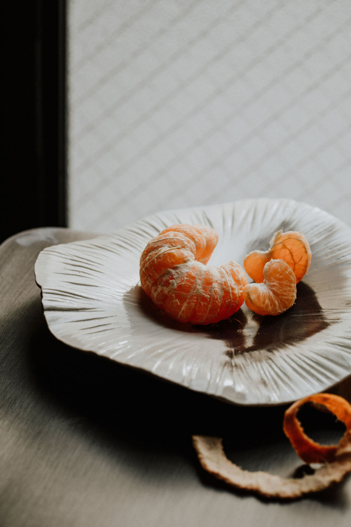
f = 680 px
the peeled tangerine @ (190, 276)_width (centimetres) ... 5.6
